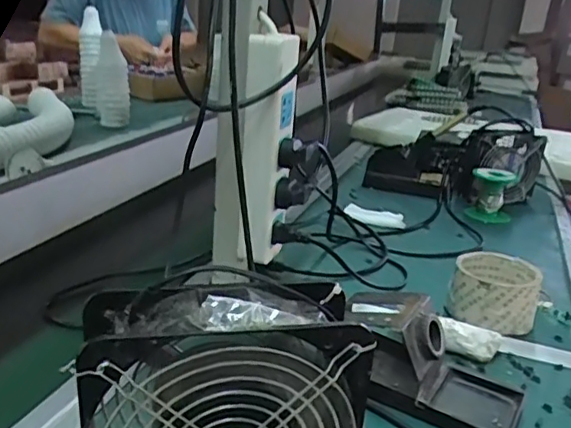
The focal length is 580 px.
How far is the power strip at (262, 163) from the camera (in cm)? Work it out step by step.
Endpoints: (274, 32), (258, 264)
Physical size ≈ 22.9 cm
Size in the image = √((274 - 258)² + (264 - 32)²) = 233 px
Distance from the camera = focal length · physical size / size in the image = 580 · 22.9 / 233 = 57.0 cm
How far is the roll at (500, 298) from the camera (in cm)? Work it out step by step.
Endpoints: (450, 280), (539, 302)
Physical size ≈ 9.4 cm
Size in the image = √((539 - 450)² + (302 - 280)²) = 92 px
Distance from the camera = focal length · physical size / size in the image = 580 · 9.4 / 92 = 59.3 cm
